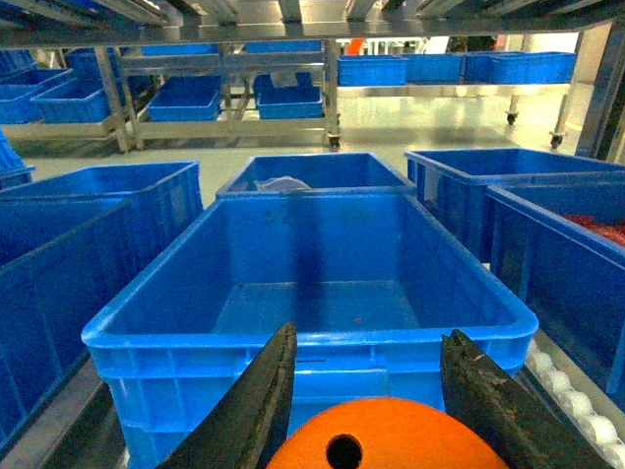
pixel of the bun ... Not found.
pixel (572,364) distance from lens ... 52.7 centimeters.
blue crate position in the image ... (314,337)
